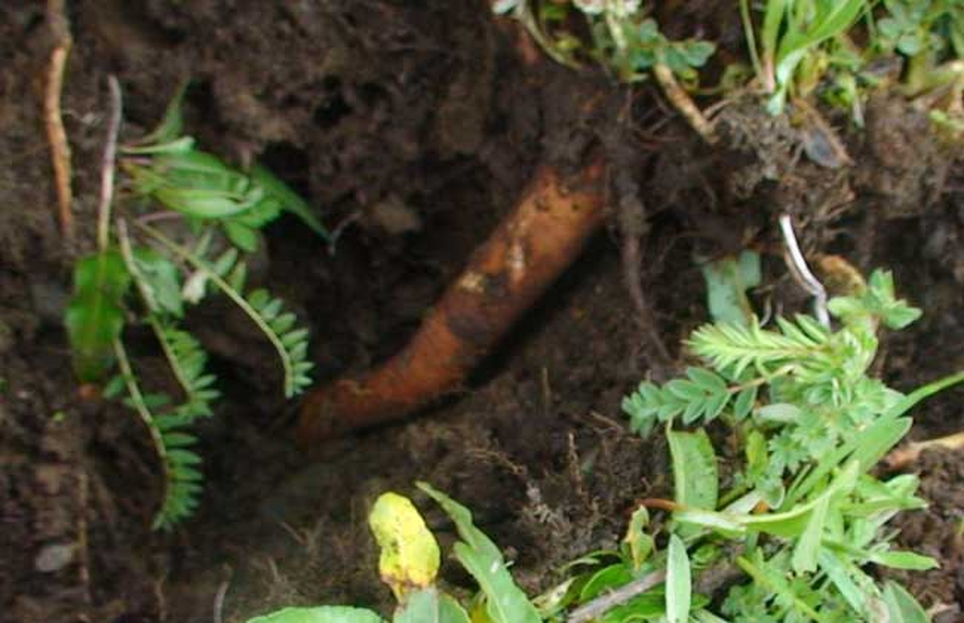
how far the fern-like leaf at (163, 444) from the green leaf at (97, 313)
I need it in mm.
45 mm
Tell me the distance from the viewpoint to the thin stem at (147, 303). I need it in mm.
463 mm
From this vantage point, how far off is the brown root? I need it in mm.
492 mm
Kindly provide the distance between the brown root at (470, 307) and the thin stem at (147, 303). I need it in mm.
99 mm
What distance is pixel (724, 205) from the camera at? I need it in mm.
439 mm
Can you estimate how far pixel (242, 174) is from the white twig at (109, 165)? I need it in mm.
43 mm
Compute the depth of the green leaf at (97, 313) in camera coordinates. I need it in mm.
459 mm
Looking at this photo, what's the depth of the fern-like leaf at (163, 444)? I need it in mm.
474 mm
